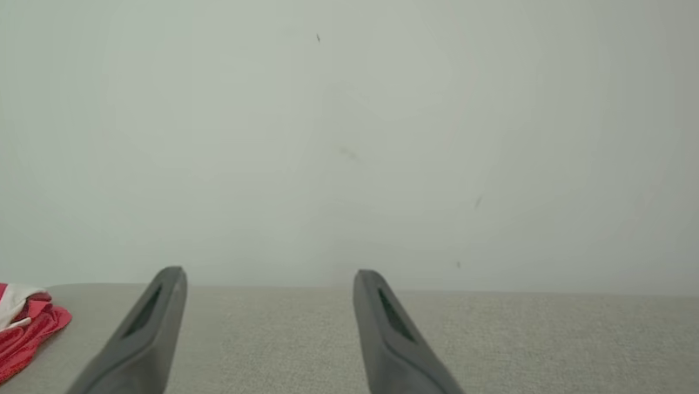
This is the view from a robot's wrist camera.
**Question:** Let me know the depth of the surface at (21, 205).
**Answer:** 850 millimetres

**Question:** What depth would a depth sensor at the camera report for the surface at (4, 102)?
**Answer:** 762 millimetres

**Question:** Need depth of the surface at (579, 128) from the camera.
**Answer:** 541 millimetres

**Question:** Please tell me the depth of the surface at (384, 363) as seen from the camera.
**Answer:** 83 millimetres

